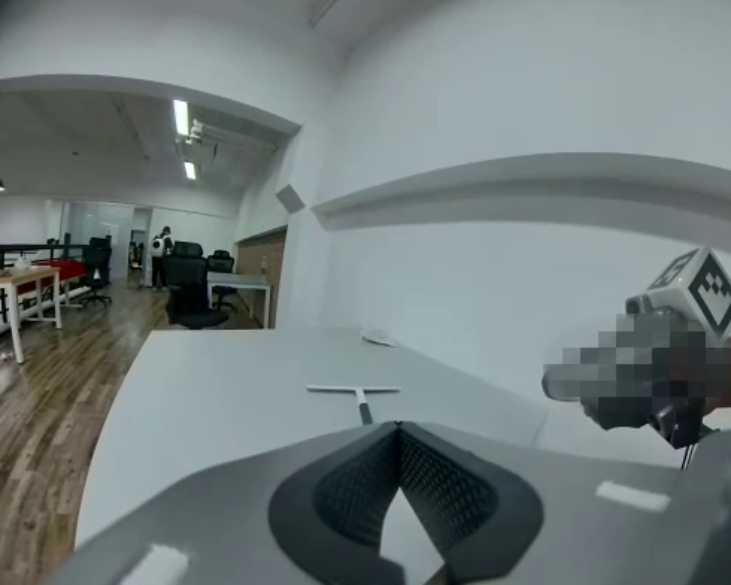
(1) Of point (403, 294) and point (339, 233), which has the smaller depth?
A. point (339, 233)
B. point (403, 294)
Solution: B.
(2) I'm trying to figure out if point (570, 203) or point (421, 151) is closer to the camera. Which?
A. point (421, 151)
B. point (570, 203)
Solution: B.
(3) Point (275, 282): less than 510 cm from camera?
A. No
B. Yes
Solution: B.
